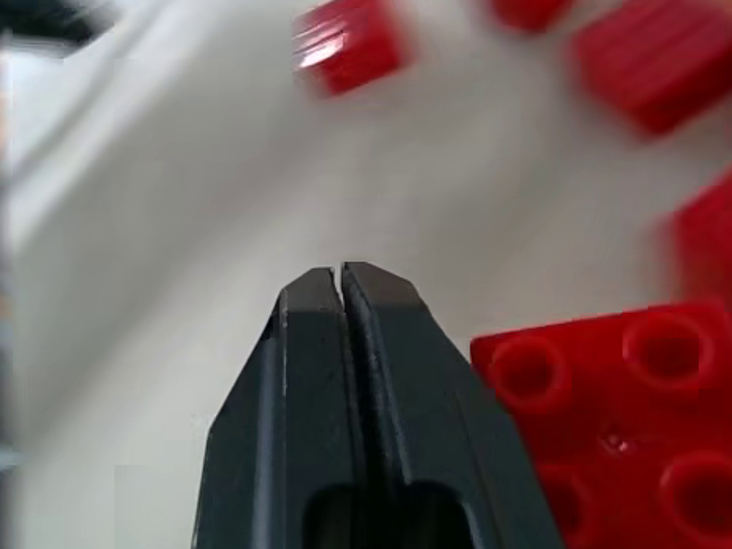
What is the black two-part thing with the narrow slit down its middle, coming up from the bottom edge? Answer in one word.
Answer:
Gripper
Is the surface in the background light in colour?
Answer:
Yes, it is a pale, whitish surface.
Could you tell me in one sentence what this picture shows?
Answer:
A dark gripper with its jaws nearly closed points over a pale surface, with several red blocks around it, most of them blurry.
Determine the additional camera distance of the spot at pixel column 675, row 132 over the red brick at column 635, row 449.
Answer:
Approximately 6.1 cm.
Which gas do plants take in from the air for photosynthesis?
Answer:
Carbon dioxide
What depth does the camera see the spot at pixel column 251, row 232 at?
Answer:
Approximately 18.8 cm.
